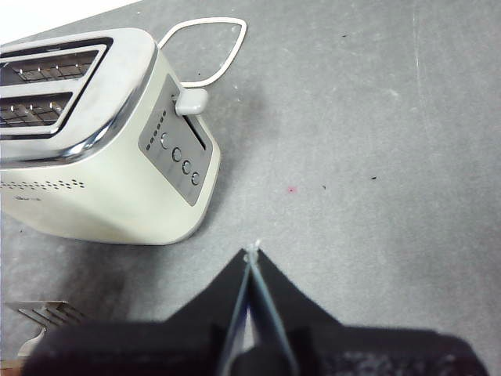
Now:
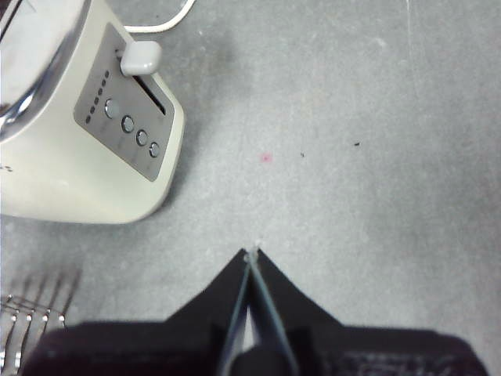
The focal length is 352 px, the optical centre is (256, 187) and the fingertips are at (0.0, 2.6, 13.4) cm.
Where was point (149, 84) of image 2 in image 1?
[194, 123]
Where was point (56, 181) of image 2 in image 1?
[116, 199]
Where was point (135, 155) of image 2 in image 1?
[180, 181]
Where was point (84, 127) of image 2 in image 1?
[144, 153]
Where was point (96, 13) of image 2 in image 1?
[159, 66]
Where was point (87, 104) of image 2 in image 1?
[148, 135]
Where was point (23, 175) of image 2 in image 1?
[91, 191]
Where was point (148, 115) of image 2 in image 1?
[192, 149]
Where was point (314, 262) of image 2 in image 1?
[335, 282]
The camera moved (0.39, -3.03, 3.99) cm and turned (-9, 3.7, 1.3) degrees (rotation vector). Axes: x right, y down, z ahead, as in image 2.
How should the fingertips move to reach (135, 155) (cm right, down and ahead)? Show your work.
Same point in image 1: (180, 181)
Lens distortion: small
With the camera's turn undone = (180, 181) rotated by (9, -3.7, -1.3) degrees = (154, 127)
Shift in y = 127 - 155 = -28 px
Pixels from centre = 127 - 187 = -60 px
Depth = (focal length × move down - pixels from centre × move ahead) / shift = (352 × (-3.03) - (-60) × 3.99) / (-28) = (-1066.56 - (-239.4)) / (-28) = -827.16 / (-28) = 29.5 cm
Right of the camera = (x - centre x) × depth / focal length = (135 - 256) × 29.5 / 352 = -10.1 cm
Down from the camera = (y - centre y) × depth / focal length = (155 - 187) × 29.5 / 352 = -2.7 cm
From the fingertips = (right, down, depth) - fingertips = (-10.1, -2.7, 29.5) - (0.0, 2.6, 13.4) = (-10.1, -5.3, 16.1) cm
Is that point where the fingertips would close? no
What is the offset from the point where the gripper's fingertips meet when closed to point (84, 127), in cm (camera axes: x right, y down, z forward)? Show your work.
Same point in image 1: (144, 153)
Lens distortion: small
With the camera's turn undone = (144, 153) rotated by (9, -3.7, -1.3) degrees = (113, 97)
Shift in y = 97 - 127 = -30 px
Pixels from centre = 97 - 187 = -90 px
Depth = (focal length × move down - pixels from centre × move ahead) / shift = (352 × (-3.03) - (-90) × 3.99) / (-30) = (-1066.56 - (-359.1)) / (-30) = -707.46 / (-30) = 23.6 cm
Right of the camera = (x - centre x) × depth / focal length = (84 - 256) × 23.6 / 352 = -11.5 cm
Down from the camera = (y - centre y) × depth / focal length = (127 - 187) × 23.6 / 352 = -4.0 cm
From the fingertips = (right, down, depth) - fingertips = (-11.5, -4.0, 23.6) - (0.0, 2.6, 13.4) = (-11.5, -6.6, 10.2) cm
Is that point where the fingertips would close? no
